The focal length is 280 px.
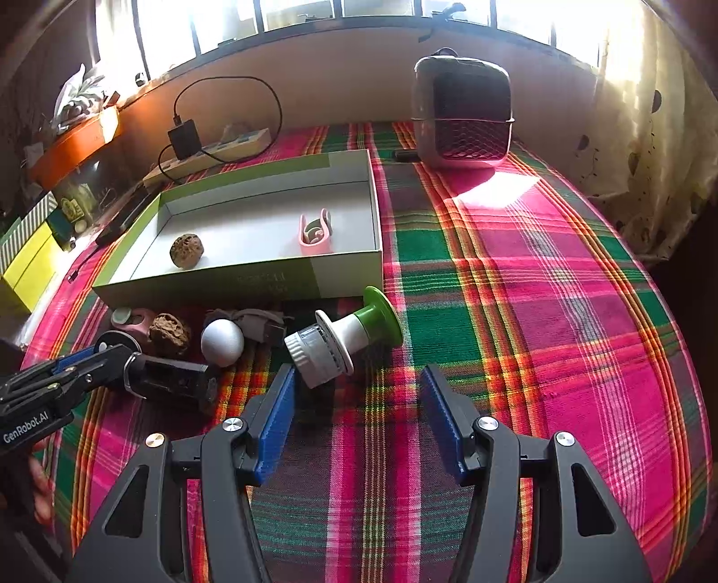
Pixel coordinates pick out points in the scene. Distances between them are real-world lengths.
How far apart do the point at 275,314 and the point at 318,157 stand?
0.164 metres

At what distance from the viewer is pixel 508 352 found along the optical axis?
13.2 centimetres

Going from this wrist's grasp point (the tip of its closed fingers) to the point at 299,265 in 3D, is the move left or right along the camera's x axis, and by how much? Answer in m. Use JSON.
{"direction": "left", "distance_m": 0.032}

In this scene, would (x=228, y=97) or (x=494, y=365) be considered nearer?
(x=494, y=365)

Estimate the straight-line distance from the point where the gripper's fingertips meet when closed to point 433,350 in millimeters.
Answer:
41

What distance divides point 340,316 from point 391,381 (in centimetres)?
4.8

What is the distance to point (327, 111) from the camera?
42.1cm

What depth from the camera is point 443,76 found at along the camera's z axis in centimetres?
18.8

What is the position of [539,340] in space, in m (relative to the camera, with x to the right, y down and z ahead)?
(0.105, 0.023, 0.134)

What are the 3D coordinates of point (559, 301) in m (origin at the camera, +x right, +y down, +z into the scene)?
(0.135, 0.000, 0.148)

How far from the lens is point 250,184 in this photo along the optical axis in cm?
24.7

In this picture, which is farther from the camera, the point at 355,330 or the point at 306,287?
the point at 306,287

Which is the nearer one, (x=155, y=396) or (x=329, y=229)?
(x=155, y=396)

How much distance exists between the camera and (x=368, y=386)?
0.425ft

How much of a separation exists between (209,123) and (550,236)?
1.965ft

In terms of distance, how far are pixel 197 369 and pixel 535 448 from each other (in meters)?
0.146

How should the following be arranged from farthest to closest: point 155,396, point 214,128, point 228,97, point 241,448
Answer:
point 214,128 > point 228,97 > point 155,396 > point 241,448

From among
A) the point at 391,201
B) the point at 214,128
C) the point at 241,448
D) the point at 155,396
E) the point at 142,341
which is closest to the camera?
the point at 241,448

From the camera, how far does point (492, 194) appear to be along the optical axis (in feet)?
0.771

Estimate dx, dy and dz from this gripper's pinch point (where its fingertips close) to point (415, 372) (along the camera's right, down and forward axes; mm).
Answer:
(28, -1, 2)

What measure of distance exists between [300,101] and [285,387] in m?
0.507

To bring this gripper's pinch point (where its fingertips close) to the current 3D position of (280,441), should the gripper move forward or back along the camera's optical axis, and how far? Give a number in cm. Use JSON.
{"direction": "back", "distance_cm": 4.6}

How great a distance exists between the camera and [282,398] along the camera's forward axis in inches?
3.63

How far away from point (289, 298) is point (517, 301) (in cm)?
14.2

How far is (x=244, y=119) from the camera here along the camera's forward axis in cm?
41.8

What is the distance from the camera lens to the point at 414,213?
0.711 feet

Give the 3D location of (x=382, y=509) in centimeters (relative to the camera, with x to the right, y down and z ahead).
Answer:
(1.1, 8.8, 9.2)
